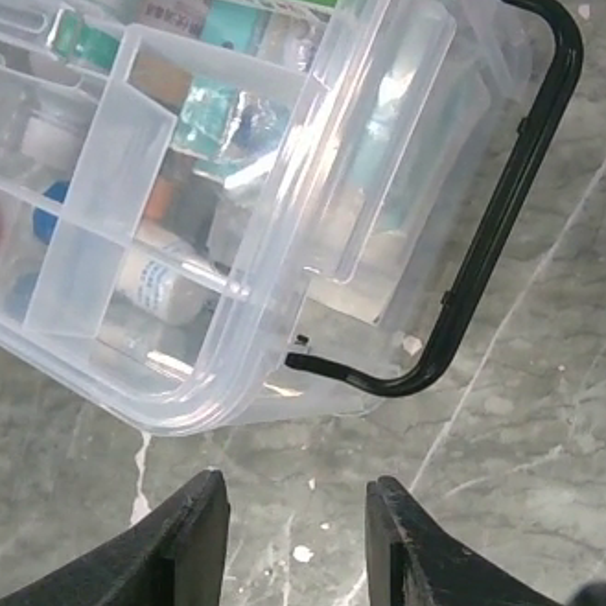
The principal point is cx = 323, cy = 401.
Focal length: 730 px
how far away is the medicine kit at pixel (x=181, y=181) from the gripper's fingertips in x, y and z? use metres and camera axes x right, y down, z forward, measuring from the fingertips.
(-0.031, -0.070, 0.024)

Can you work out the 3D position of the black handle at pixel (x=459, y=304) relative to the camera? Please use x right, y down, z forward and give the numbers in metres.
(0.036, -0.025, 0.190)

